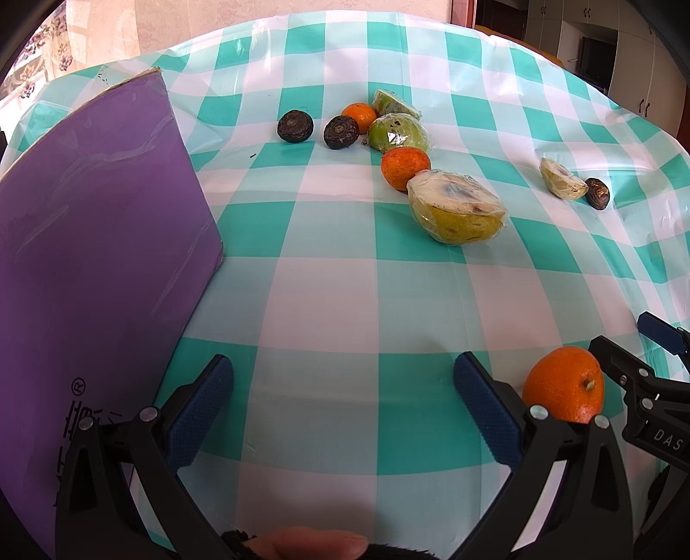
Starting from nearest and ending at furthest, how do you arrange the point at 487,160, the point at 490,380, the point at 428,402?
the point at 490,380 < the point at 428,402 < the point at 487,160

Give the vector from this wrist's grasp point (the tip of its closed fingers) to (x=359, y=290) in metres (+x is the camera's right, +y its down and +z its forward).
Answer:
(0.009, -0.031, 0.011)

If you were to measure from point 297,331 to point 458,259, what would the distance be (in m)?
0.10

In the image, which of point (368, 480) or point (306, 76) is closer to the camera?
point (368, 480)

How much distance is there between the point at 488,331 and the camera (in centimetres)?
12.5

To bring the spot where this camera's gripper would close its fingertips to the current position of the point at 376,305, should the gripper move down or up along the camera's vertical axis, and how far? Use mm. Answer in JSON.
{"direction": "up", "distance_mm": 24}

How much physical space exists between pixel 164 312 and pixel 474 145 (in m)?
0.34

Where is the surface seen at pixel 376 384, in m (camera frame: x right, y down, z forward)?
(0.014, 0.045, 0.111)

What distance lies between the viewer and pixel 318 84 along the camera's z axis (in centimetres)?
27.2

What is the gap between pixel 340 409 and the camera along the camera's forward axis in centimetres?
10.5

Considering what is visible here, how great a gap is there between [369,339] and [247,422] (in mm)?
69

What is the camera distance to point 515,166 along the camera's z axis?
0.24m

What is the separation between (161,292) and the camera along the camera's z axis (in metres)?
0.10

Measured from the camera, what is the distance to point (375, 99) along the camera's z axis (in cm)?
24.0

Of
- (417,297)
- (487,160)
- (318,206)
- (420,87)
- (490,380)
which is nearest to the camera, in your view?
(490,380)

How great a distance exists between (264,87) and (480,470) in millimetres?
431

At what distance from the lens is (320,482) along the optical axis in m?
0.09

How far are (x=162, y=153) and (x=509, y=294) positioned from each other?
0.638 feet

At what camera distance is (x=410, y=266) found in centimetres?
15.1

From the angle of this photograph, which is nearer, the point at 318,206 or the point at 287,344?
the point at 287,344

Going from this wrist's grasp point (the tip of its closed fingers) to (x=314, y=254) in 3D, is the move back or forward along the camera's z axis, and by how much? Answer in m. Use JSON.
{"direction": "forward", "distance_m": 0.026}

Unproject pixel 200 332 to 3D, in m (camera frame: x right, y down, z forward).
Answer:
(-0.077, 0.026, 0.125)

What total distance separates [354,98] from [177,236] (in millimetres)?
283

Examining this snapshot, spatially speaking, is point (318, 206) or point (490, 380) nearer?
point (490, 380)

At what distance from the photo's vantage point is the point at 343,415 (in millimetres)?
103

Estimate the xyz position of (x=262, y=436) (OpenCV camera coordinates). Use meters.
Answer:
(-0.035, 0.065, 0.097)

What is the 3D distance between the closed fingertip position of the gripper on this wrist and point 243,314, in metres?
0.06
